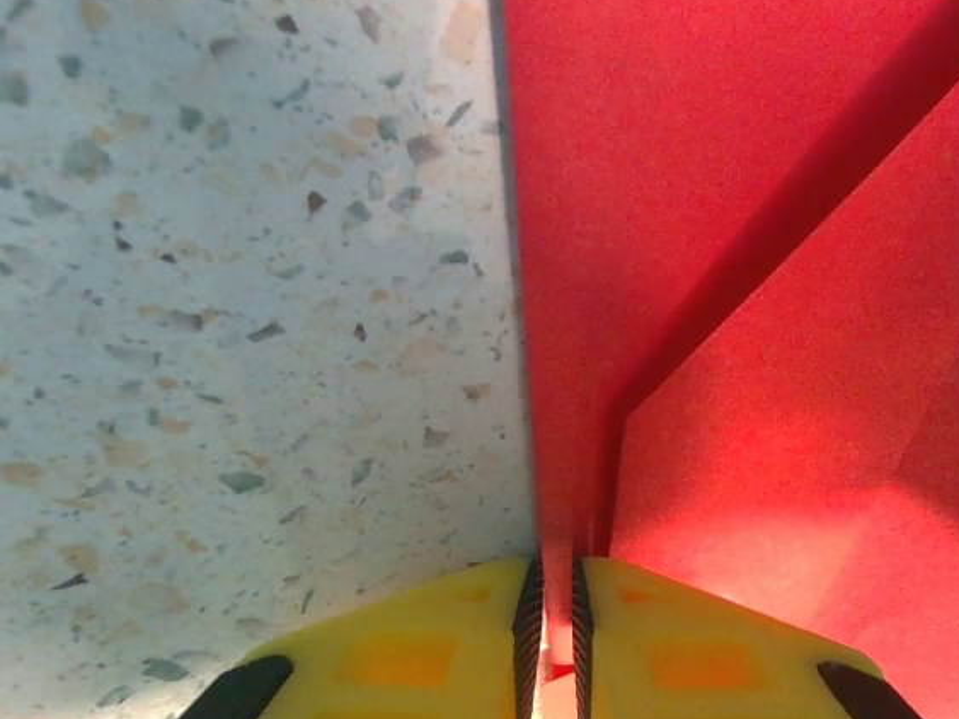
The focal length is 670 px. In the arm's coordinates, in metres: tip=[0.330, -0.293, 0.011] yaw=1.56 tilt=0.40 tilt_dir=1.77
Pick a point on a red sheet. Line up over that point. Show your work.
Red sheet: pixel (712, 84)
Going straight down, the gripper lands at: (554, 586)
Error right in the image ≈ 0.016 m
Error up in the image ≈ 0.065 m
Image right, in the arm's axes = (cos(yaw), sin(yaw)) = (cos(1.56), sin(1.56)) = (0.011, 1.000)
Image up, in the arm's axes = (-sin(yaw), cos(yaw)) = (-1.000, 0.011)
Move = error right · image right + error up · image up = 0.016 · (0.011, 1.000) + 0.065 · (-1.000, 0.011) = (-0.065, 0.017) m
New position = tip + move = (0.330, -0.293) + (-0.065, 0.017) = (0.265, -0.276) m
Length of the move = √((-0.065)² + 0.017²) = 0.067 m
Lined up already (within 0.02 m)? 0.067 ≥ 0.02, so no
